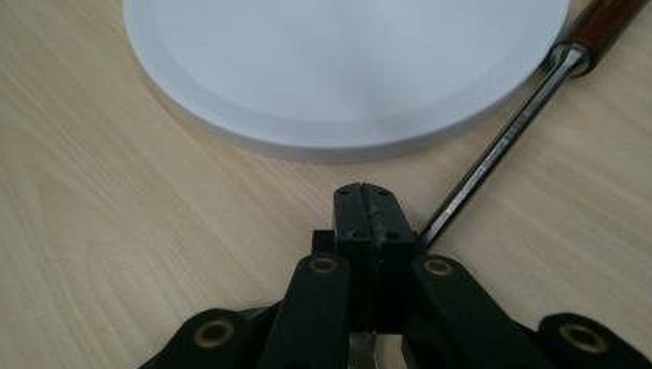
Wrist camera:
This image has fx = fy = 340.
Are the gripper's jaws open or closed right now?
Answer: The gripper is closed, with its two jaws pressed together.
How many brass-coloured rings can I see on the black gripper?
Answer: Four rings.
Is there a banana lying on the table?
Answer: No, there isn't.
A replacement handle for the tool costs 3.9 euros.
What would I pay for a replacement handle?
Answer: A replacement handle costs 3.9 euros.
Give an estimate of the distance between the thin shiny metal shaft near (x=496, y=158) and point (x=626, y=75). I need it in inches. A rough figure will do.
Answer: 3
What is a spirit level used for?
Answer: A spirit level is used to check whether a surface is perfectly horizontal or vertical.
